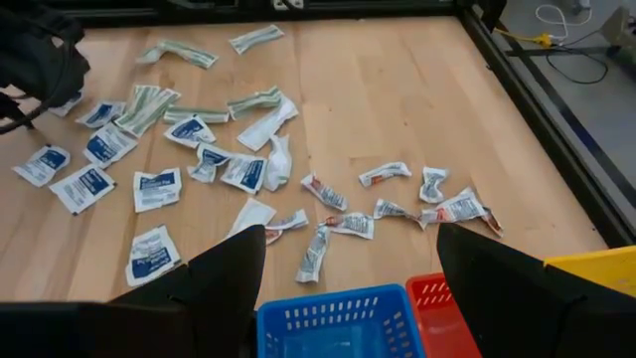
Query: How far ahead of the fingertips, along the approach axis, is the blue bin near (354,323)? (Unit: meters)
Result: In the gripper's forward direction, the gap from the tips to the blue bin near (354,323) measures 0.120 m.
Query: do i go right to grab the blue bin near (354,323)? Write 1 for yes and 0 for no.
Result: 1
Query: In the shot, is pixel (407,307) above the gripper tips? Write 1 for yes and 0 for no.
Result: 0.
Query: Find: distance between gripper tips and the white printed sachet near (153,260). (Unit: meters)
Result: The Euclidean distance from the gripper fingertips to the white printed sachet near (153,260) is 0.266 m.
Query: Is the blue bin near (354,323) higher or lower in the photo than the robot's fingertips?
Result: In the photo, the blue bin near (354,323) appears lower than the robot's fingertips.
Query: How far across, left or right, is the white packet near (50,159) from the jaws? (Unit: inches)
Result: Lining my fingers up with the white packet near (50,159) takes a sideways move of 12.7 in left.
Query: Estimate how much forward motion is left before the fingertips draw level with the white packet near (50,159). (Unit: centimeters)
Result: Along where the gripper points, the separation between its tips and the white packet near (50,159) is 25.8 cm.
